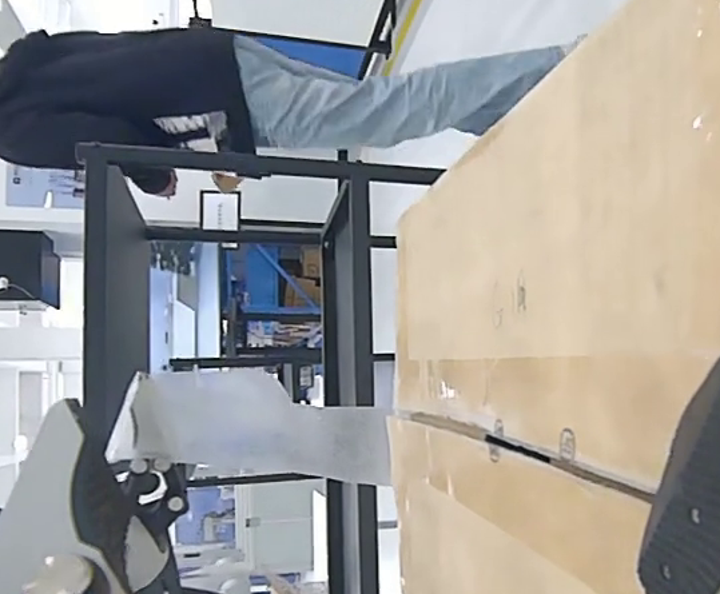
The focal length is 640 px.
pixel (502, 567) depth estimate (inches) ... 9.2
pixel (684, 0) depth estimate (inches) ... 5.3
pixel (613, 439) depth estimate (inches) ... 6.3
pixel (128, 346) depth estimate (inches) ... 36.0
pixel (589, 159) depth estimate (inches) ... 6.9
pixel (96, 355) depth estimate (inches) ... 31.6
